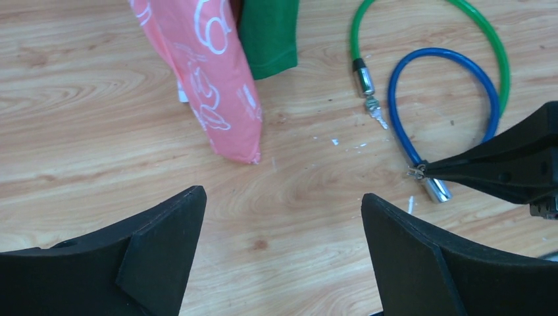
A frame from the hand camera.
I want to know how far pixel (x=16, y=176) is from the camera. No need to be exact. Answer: 34 cm or so.
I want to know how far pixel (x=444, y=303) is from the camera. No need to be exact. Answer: 7 cm or so.
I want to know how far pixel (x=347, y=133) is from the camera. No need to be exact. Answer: 41 cm or so.
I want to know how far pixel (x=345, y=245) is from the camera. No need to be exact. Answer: 36 cm or so.
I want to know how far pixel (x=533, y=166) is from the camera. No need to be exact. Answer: 18 cm or so.
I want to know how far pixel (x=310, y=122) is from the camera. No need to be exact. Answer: 41 cm or so.
